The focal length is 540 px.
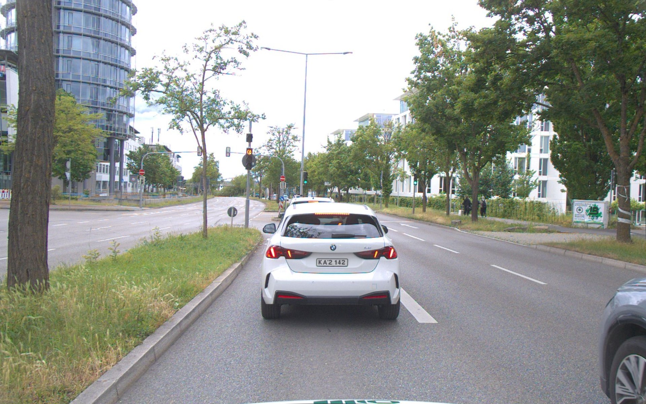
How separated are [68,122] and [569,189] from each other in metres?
44.0

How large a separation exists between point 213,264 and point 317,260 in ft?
15.9

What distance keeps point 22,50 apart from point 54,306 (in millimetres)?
2824

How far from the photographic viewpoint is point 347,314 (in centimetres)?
697

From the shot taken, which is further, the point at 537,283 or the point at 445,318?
the point at 537,283

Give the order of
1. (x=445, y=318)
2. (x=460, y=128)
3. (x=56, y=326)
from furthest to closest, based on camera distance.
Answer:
(x=460, y=128)
(x=445, y=318)
(x=56, y=326)

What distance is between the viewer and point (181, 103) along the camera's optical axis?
54.0 feet

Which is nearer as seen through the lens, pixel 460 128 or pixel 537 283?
pixel 537 283

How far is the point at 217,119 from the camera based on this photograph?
50.6 ft

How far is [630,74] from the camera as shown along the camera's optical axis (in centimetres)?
1817

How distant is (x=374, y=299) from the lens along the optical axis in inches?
256

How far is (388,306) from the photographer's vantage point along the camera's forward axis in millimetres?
6751

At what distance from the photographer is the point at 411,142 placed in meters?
38.8

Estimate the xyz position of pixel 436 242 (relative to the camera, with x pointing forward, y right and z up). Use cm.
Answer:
(2041, 407, -155)

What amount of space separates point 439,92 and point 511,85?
1088 cm

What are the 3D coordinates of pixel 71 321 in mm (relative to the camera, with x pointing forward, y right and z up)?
(5449, -2579, -1171)

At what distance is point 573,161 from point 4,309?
1267 inches

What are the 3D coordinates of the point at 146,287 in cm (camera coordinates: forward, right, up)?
(723, -242, -112)

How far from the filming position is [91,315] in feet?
18.2

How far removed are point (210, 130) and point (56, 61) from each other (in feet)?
32.2

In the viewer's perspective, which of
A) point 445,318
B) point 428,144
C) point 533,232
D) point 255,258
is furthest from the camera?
point 428,144

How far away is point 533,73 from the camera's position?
1925 cm
